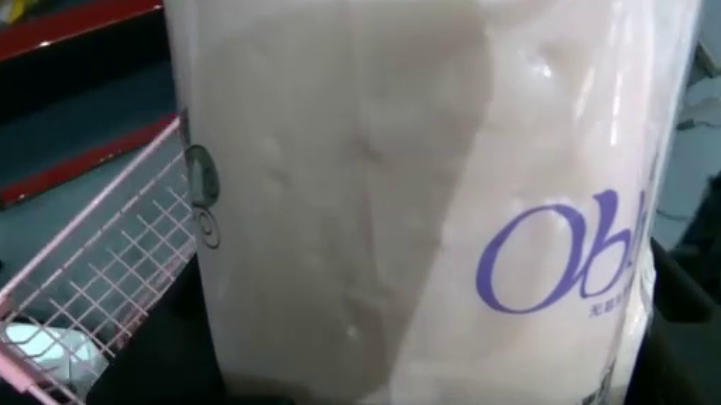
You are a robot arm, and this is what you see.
I need to know: is pixel column 83, row 278 over 41 centimetres from the camera?
=> yep
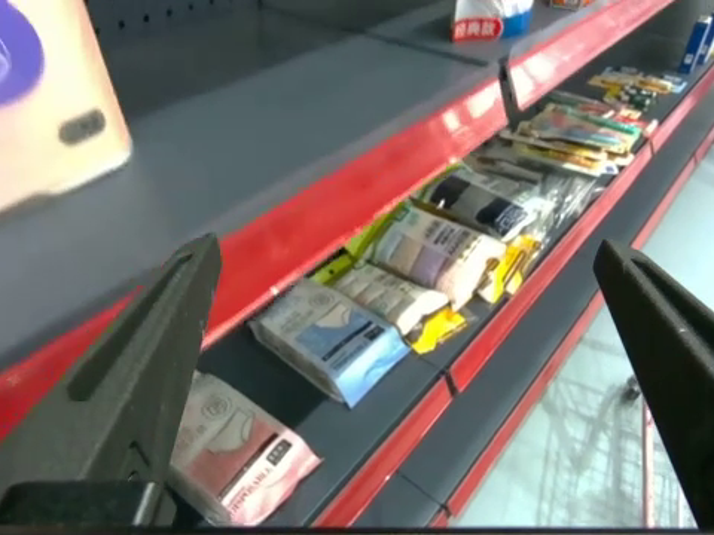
I need to know: is pixel column 513, row 167 over 44 centimetres from the camera?
=> yep
